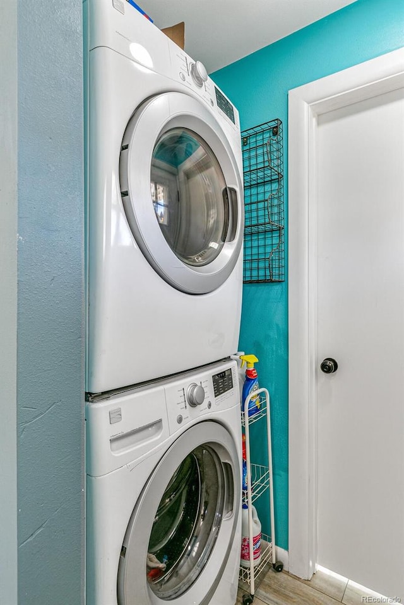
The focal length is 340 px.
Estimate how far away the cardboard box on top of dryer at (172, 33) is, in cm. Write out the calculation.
Edge pixels: (183, 22), (183, 50)
True size ≈ 9.5 cm
Size in pixels = 50 - 22 = 28 px
Depth = focal length * true size / size in pixels = 340 * 9.5 / 28 = 115.4 cm
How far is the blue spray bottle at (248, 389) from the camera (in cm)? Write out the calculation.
Edge pixels: (249, 354), (251, 417)
True size ≈ 26.5 cm
Size in pixels = sqrt((251 - 249)^2 + (417 - 354)^2) = 63 px
Depth = focal length * true size / size in pixels = 340 * 26.5 / 63 = 143.0 cm
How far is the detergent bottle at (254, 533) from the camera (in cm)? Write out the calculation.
Edge pixels: (251, 508), (249, 566)
True size ≈ 24.7 cm
Size in pixels = sqrt((251 - 249)^2 + (566 - 508)^2) = 58 px
Depth = focal length * true size / size in pixels = 340 * 24.7 / 58 = 144.8 cm
